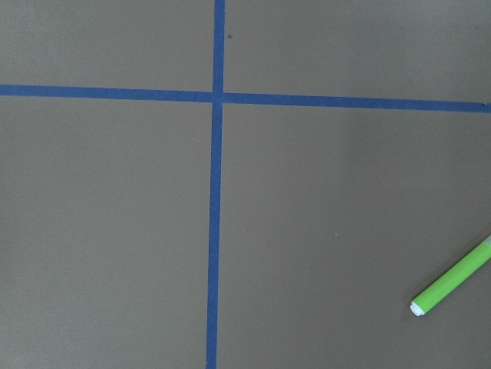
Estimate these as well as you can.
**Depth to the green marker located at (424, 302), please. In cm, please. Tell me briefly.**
The camera is separated from the green marker located at (424, 302) by 34.4 centimeters.

